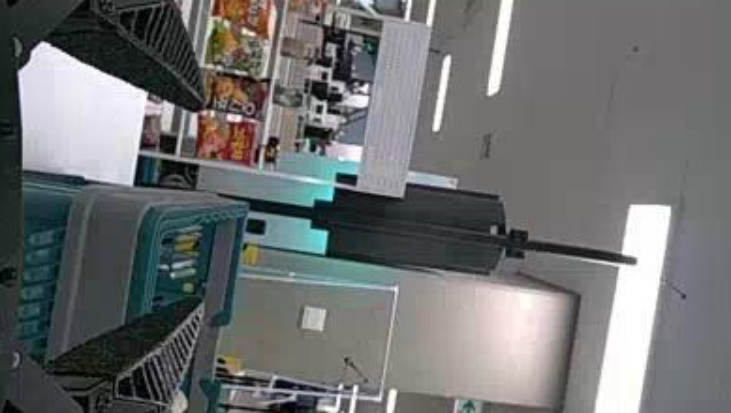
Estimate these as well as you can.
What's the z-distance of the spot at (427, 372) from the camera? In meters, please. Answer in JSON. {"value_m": 2.34}
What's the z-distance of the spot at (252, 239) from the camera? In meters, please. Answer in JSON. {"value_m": 2.29}
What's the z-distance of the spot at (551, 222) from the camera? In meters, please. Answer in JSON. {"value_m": 2.88}
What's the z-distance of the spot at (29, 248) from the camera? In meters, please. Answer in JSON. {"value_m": 0.27}
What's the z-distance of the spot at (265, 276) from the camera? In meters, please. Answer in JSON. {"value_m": 2.25}
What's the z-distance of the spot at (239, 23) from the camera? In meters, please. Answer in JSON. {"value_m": 1.49}
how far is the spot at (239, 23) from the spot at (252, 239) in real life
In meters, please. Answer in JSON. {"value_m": 1.19}
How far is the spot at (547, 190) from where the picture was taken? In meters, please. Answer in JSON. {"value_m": 3.01}
